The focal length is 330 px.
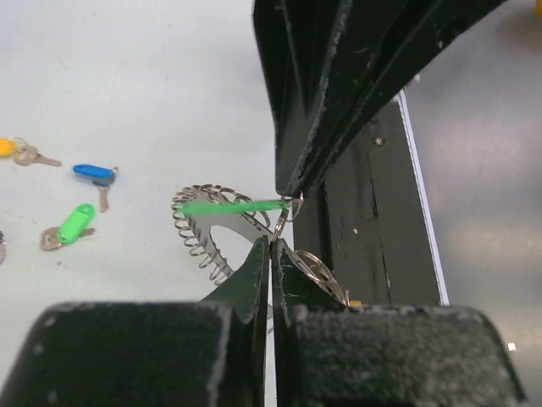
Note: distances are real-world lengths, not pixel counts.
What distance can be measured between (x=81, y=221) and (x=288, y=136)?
0.313m

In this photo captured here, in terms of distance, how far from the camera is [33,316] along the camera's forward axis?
1.047 ft

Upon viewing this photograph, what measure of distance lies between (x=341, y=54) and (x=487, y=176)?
0.431 m

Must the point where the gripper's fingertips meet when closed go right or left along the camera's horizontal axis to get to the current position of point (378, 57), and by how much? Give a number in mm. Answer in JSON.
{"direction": "right", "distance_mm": 34}

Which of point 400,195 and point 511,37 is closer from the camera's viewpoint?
point 400,195

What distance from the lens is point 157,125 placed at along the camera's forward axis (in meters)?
0.419

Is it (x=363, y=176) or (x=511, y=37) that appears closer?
(x=363, y=176)

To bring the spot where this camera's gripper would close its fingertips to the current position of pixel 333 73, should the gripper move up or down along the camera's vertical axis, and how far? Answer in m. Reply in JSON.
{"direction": "up", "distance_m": 0.057}

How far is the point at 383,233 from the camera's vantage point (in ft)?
1.277

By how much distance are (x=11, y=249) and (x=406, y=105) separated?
1.701 feet

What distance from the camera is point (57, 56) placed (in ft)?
1.468

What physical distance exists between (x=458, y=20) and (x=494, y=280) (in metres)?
0.378

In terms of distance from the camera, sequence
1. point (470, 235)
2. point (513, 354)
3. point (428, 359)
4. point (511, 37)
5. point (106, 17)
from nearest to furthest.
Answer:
1. point (428, 359)
2. point (513, 354)
3. point (470, 235)
4. point (106, 17)
5. point (511, 37)

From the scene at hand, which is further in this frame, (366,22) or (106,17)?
(106,17)

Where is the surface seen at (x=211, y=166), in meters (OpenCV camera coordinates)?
(-0.076, -0.048, 0.404)

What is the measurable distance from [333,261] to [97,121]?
1.102 ft

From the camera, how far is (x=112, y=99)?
1.404 ft

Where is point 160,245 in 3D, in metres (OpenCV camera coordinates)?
(-0.123, 0.043, 0.359)

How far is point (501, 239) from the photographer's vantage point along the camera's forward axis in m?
0.400

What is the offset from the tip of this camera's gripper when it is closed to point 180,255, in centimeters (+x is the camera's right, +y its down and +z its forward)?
(-9.9, 3.6, 20.8)

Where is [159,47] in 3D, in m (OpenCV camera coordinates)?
(-0.164, -0.228, 0.472)

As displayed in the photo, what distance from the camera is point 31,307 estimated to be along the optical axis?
322 millimetres

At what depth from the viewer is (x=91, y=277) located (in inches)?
13.33

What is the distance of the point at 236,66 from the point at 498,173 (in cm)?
38.8

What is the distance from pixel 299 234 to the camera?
1.265 ft

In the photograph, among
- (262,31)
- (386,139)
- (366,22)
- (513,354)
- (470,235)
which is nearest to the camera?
(366,22)

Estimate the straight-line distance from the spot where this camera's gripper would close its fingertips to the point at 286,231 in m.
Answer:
0.235
